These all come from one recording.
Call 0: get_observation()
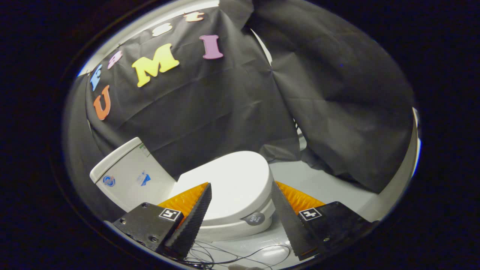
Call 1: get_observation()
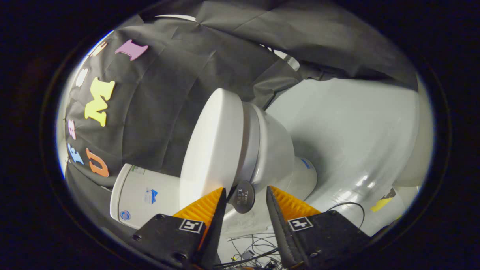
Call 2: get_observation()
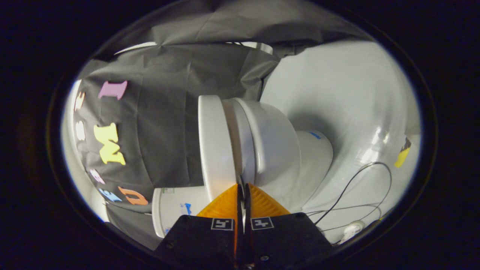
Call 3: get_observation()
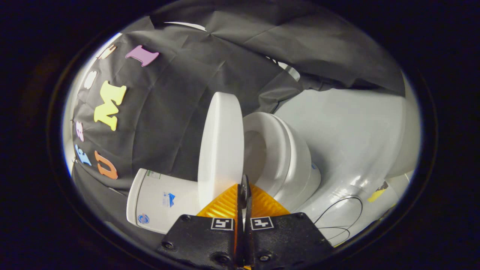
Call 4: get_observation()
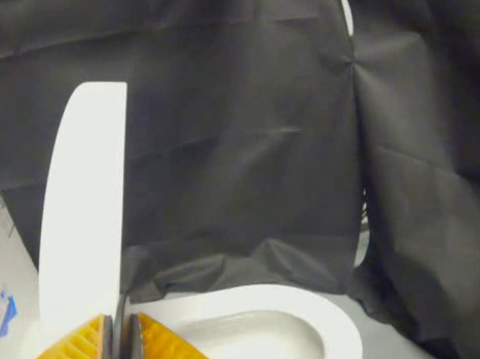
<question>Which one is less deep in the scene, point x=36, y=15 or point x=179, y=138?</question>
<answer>Point x=36, y=15.</answer>
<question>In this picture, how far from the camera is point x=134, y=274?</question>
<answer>1.124 m.</answer>
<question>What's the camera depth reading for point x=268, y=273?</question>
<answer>1.245 m.</answer>
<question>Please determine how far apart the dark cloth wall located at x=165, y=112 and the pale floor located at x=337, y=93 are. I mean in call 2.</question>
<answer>1.068 m.</answer>
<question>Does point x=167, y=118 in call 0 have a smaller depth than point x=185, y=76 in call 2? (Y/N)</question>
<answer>N.</answer>
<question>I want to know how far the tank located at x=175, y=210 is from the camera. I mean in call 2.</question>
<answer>0.358 m.</answer>
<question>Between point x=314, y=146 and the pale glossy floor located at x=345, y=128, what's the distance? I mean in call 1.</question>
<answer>0.178 m.</answer>
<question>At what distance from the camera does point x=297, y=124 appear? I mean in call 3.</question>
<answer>0.758 m.</answer>
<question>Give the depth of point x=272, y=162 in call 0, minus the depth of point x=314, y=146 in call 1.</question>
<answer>0.620 m.</answer>
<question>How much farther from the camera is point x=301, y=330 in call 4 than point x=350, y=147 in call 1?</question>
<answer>0.150 m.</answer>
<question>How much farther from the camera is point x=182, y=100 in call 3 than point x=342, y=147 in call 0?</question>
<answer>0.324 m.</answer>
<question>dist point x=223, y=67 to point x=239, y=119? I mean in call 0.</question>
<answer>0.529 m.</answer>
